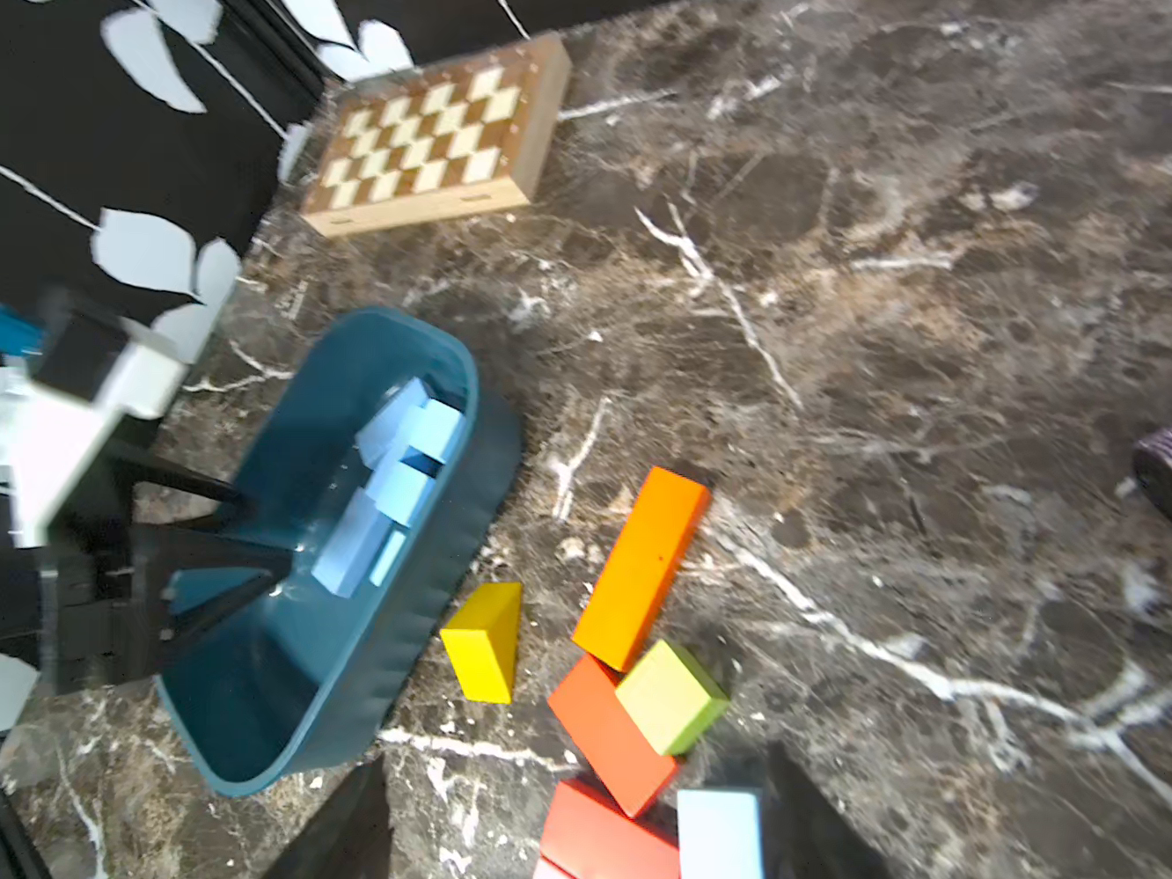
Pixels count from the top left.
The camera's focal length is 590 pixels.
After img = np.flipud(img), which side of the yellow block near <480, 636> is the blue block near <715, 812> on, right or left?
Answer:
right
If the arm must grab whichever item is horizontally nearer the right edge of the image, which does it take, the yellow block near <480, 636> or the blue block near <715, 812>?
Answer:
the blue block
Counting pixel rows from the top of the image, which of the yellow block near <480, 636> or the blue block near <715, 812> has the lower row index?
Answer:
the yellow block
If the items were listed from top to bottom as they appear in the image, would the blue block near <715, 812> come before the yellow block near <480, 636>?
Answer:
no
